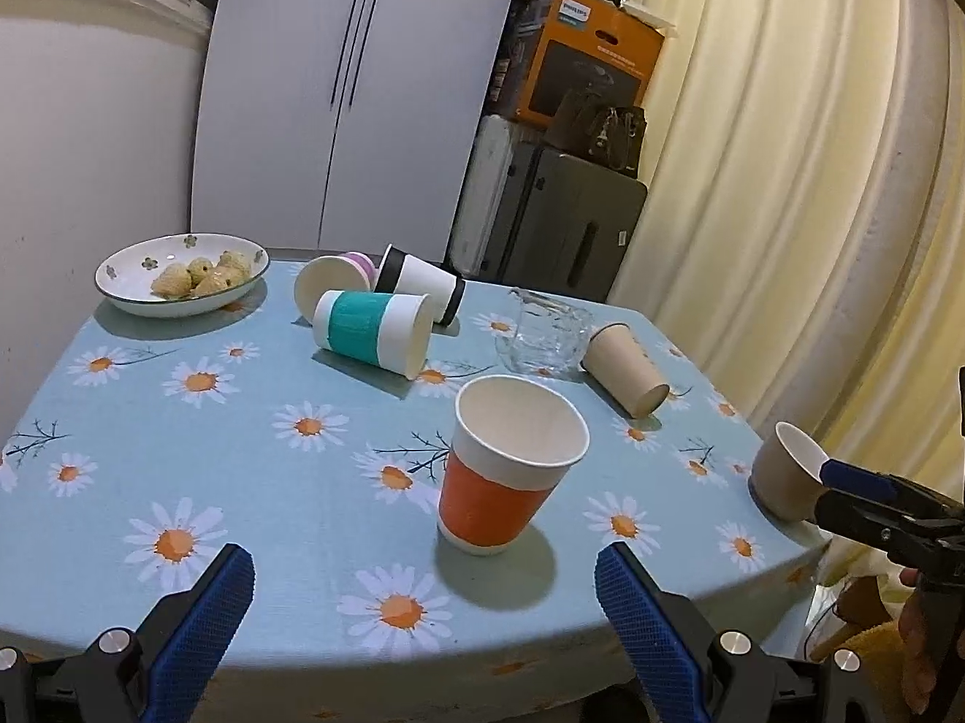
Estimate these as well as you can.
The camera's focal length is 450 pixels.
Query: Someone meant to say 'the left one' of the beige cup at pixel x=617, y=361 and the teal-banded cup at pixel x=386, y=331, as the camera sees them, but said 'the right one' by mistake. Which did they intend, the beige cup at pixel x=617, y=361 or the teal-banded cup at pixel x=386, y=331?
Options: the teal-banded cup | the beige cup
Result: the teal-banded cup
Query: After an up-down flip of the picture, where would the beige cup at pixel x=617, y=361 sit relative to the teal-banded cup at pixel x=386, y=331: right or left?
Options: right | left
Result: right
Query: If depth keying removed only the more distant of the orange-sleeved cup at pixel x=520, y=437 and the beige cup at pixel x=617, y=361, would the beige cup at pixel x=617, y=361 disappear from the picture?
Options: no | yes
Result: yes
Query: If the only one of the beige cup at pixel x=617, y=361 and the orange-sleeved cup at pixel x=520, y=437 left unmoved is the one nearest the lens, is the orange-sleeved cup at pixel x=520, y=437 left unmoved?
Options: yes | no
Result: yes
